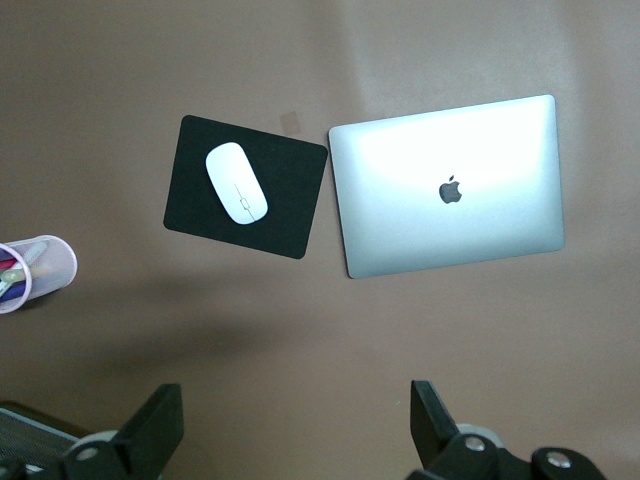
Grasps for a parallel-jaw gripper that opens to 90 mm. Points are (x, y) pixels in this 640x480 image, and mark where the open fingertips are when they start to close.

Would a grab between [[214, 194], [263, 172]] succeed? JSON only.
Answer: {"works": true}

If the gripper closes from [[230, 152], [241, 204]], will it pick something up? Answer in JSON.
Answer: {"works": false, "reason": "too_narrow"}

